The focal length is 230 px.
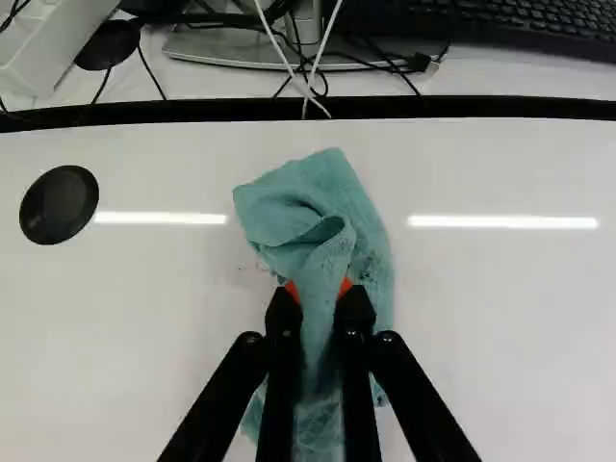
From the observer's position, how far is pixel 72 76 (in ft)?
0.883

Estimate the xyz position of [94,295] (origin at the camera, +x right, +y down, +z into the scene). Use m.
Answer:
(-0.205, 0.053, 0.208)

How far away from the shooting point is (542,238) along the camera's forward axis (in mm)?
223

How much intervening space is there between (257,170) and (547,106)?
350mm

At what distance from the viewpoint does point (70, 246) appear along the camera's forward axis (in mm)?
220

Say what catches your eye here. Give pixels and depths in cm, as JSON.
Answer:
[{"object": "keyboard", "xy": [519, 24], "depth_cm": 24.9}, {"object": "towel", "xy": [313, 211], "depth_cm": 17.9}]

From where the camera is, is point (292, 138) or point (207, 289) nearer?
point (207, 289)

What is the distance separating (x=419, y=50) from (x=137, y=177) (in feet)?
1.130

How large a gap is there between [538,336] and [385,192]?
0.191m

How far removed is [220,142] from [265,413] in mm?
250

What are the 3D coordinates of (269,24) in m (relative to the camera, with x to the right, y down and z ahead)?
(-0.048, -0.217, 0.229)

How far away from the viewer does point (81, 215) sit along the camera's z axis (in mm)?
226

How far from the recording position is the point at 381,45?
26.3cm

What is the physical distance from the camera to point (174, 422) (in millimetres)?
181

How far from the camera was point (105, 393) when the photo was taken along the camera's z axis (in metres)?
0.187

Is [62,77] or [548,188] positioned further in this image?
[62,77]

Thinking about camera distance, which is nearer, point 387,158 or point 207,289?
point 207,289

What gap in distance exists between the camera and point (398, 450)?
17.9 cm
